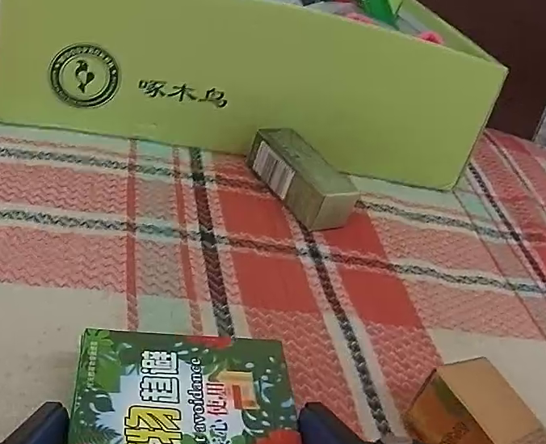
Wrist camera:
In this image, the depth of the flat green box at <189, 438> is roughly 13.7 centimeters.
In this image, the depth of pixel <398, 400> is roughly 20.8 centimeters.
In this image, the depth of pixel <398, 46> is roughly 30.3 centimeters.
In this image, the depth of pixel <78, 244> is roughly 22.7 centimeters.
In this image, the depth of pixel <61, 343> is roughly 18.3 centimeters.
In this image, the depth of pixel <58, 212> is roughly 23.9 centimeters.
